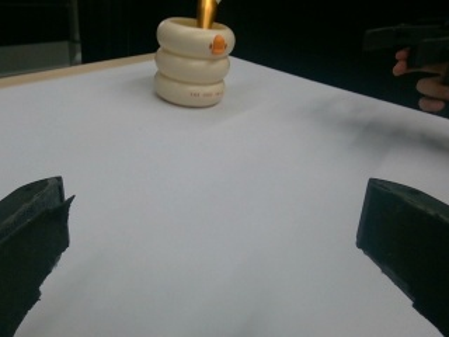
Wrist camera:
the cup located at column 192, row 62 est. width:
4 inches.
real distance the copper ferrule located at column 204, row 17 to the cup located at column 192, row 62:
3 inches.
